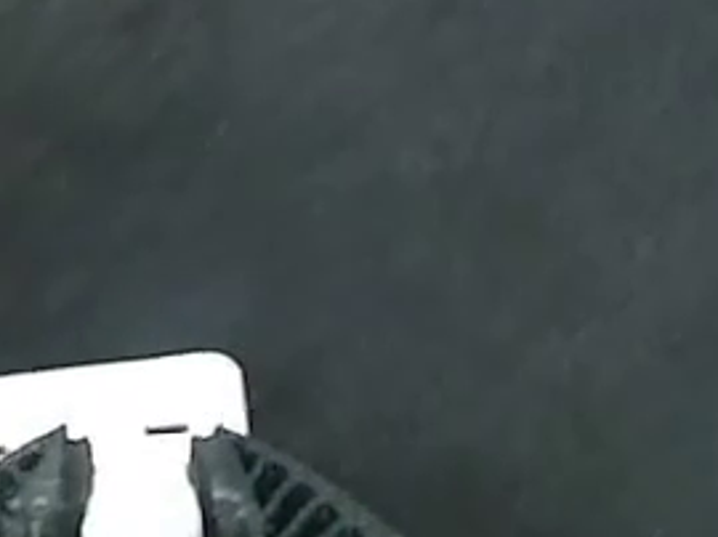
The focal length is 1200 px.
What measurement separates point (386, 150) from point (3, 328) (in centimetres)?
5.9

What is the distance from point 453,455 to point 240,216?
4.4 centimetres

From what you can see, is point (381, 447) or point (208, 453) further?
point (381, 447)

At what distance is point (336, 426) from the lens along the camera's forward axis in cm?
16.3

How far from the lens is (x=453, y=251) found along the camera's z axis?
170 millimetres

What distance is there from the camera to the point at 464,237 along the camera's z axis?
0.170 m

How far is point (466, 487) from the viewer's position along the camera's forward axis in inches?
6.45

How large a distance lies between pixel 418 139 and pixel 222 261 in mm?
33

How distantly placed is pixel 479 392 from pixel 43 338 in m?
0.060

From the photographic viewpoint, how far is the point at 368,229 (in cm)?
16.9

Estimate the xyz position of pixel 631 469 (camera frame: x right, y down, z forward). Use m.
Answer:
(0.036, 0.027, 0.167)

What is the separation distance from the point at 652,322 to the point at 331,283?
4.4cm

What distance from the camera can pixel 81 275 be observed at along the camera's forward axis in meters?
0.162

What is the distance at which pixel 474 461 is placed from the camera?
6.48 inches

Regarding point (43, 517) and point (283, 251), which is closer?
point (43, 517)

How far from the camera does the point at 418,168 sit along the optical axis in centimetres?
17.1

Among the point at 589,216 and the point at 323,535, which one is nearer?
the point at 323,535

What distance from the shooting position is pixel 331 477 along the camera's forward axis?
0.162 metres

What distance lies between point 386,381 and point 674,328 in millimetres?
40

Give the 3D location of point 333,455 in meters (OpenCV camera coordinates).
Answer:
(-0.003, 0.025, 0.162)

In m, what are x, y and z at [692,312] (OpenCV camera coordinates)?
(0.046, 0.006, 0.172)
